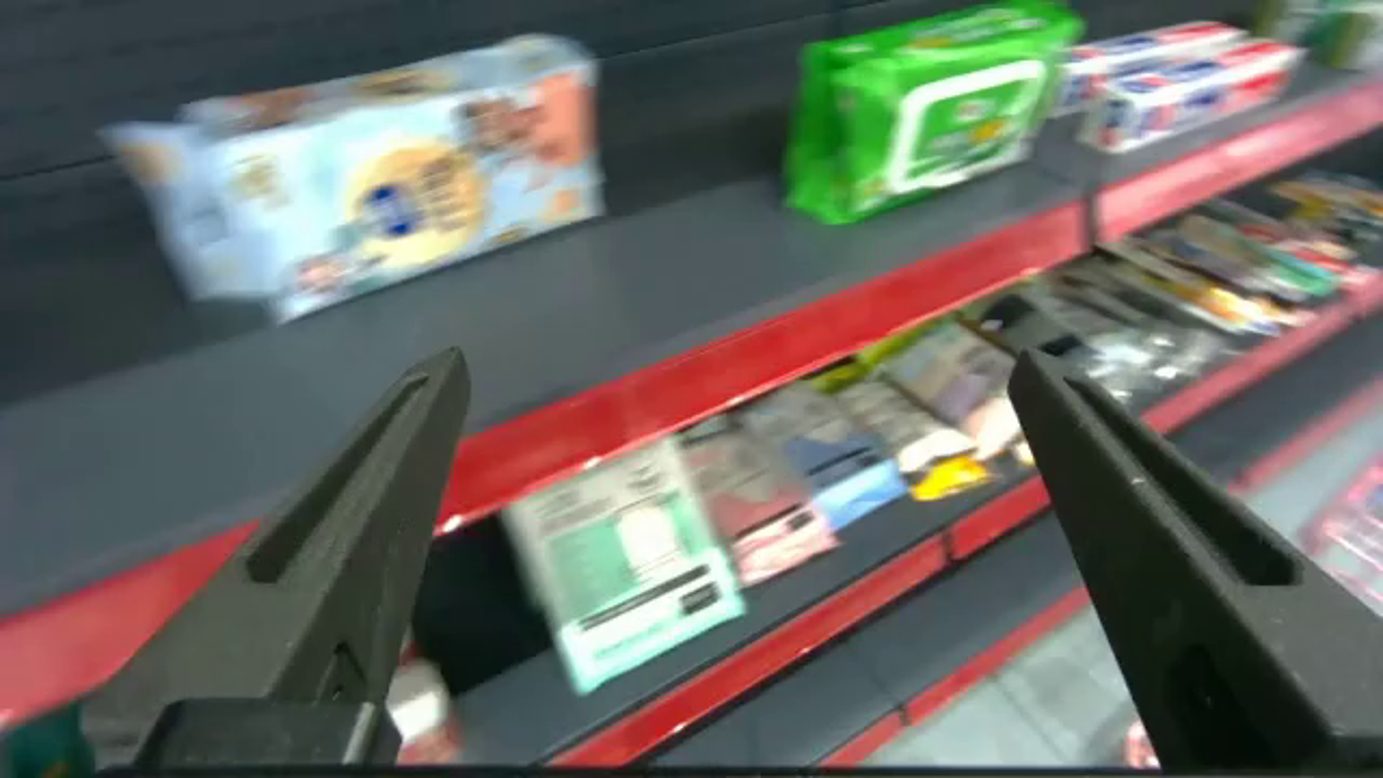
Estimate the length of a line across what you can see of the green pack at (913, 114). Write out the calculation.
Physical span ≈ 18.6 cm
Opposite edges: (789, 142), (1055, 83)
Span in the image = √((1055 - 789)² + (142 - 83)²) = 272 px
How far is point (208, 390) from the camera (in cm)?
39.6
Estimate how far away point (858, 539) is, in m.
0.790
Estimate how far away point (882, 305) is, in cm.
44.3
